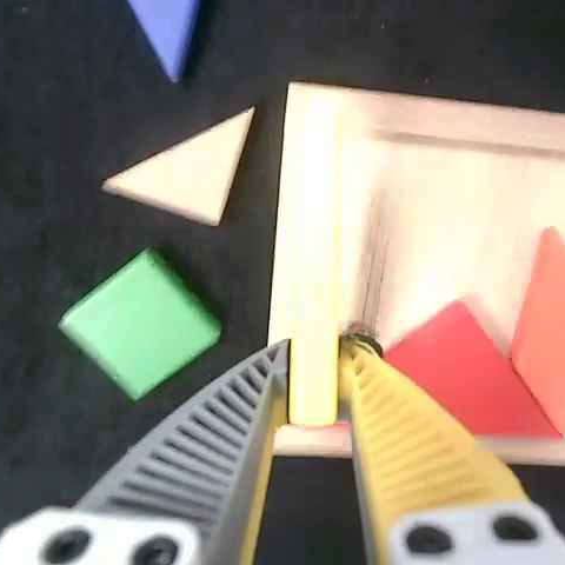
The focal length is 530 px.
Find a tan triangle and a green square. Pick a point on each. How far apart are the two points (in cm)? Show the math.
Tan triangle: at (183, 177), depth ≈ 16.0 cm
Green square: at (140, 319), depth ≈ 17.2 cm
Difference in the image plane ≈ 4.7 cm
Depth difference = 17.2 − 16.0 = 1.2 cm
Distance = √(difference in the image plane² + depth difference²) = √(4.7² + 1.2²) = 4.9 cm
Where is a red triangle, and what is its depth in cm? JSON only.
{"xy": [453, 378], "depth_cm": 18.5}
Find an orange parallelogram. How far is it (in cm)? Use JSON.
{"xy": [554, 325], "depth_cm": 18.2}
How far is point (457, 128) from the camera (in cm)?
16.1
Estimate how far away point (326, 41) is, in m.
0.153
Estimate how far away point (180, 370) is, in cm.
18.2
